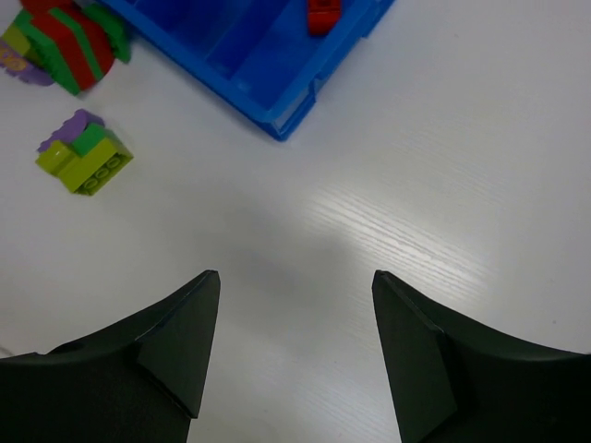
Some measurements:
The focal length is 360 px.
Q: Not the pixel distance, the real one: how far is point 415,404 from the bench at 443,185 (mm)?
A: Around 289 mm.
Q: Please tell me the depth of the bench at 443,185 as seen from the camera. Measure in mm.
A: Around 351 mm.
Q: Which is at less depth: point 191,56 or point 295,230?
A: Point 191,56.
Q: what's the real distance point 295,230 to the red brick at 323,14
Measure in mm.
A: Around 207 mm.
